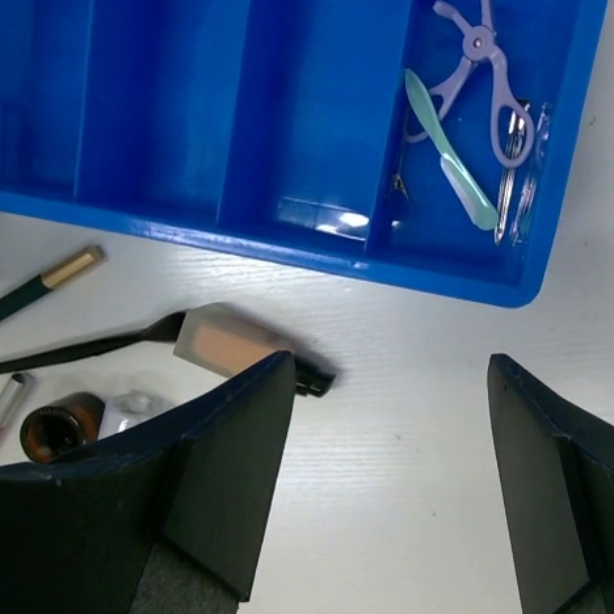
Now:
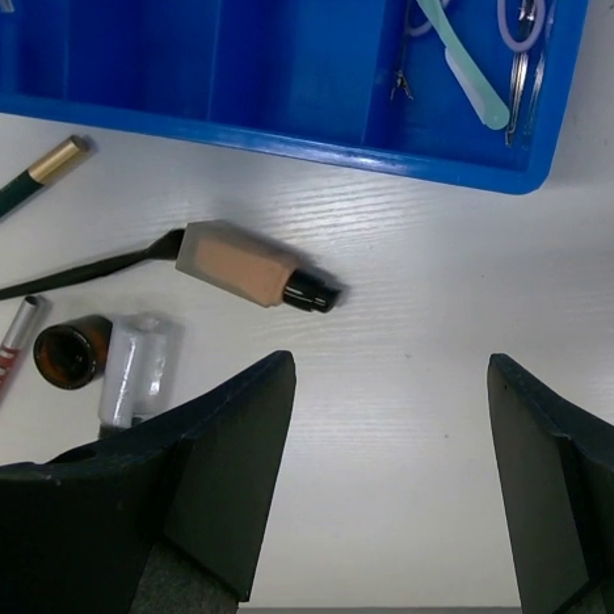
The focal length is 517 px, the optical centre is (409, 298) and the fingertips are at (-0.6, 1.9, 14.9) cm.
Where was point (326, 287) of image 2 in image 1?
[320, 373]
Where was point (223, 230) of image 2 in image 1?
[222, 315]
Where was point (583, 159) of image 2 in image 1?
[565, 258]
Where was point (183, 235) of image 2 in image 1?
[182, 320]
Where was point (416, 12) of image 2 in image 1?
[413, 122]
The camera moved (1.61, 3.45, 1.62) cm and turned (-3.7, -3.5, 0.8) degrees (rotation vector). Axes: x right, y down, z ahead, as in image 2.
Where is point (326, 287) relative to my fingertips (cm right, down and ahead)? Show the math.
Same point in image 1: (320, 373)
Lens distortion: small
Without the rotation = (320, 373) rotated by (3.7, 3.5, -0.8) degrees = (354, 340)
Parallax in y = 340 - 287 = 53 px
Pixels from centre = 340 - 298 = 42 px
Depth = (focal length * move down - pixels from centre * move ahead) / parallax = (517 * 3.45 - 42 * 1.62) / 53 = (1783.65 - 68.04) / 53 = 1715.61 / 53 = 32.4 cm
Right of the camera = (x - centre x) * depth / focal length = (326 - 409) * 32.4 / 517 = -5.2 cm
Down from the camera = (y - centre y) * depth / focal length = (287 - 298) * 32.4 / 517 = -0.7 cm
From the fingertips = (right, down, depth) - fingertips = (-5.2, -0.7, 32.4) - (-0.6, 1.9, 14.9) = (-4.6, -2.6, 17.5) cm
Between the fingers? no
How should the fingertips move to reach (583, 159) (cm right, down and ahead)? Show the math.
Same point in image 1: (565, 258)
Lens distortion: small
Without the rotation = (565, 258) rotated by (3.7, 3.5, -0.8) degrees = (601, 221)
Parallax in y = 221 - 159 = 62 px
Pixels from centre = 221 - 298 = -77 px
Depth = (focal length * move down - pixels from centre * move ahead) / parallax = (517 * 3.45 - (-77) * 1.62) / 62 = (1783.65 - (-124.74)) / 62 = 1908.39 / 62 = 30.8 cm
Right of the camera = (x - centre x) * depth / focal length = (583 - 409) * 30.8 / 517 = 10.4 cm
Down from the camera = (y - centre y) * depth / focal length = (159 - 298) * 30.8 / 517 = -8.3 cm
From the fingertips = (right, down, depth) - fingertips = (10.4, -8.3, 30.8) - (-0.6, 1.9, 14.9) = (11.0, -10.2, 15.9) cm
Between the fingers? no
